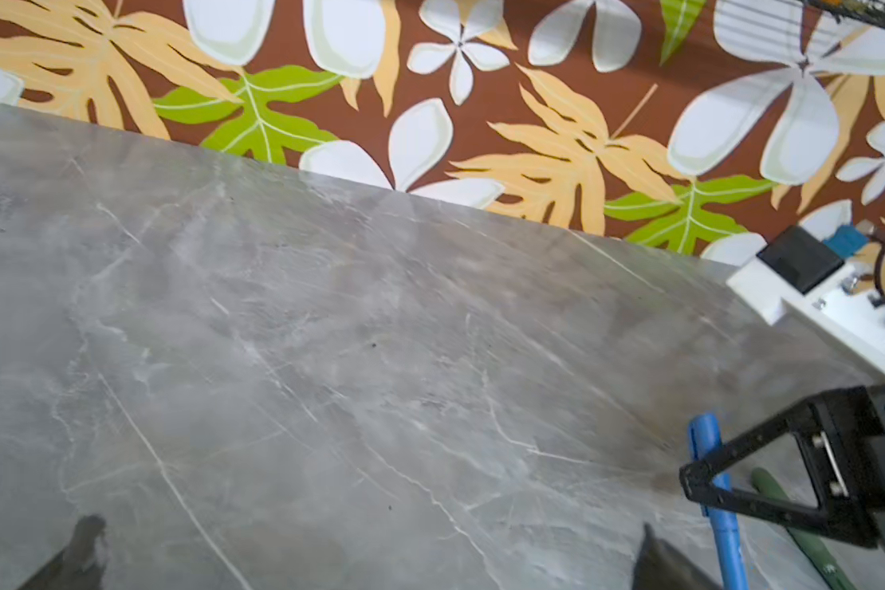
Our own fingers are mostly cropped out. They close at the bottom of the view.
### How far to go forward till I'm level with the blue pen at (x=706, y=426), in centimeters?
17.3

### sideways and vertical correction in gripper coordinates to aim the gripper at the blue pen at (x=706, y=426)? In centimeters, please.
right by 19.5, then down by 12.5

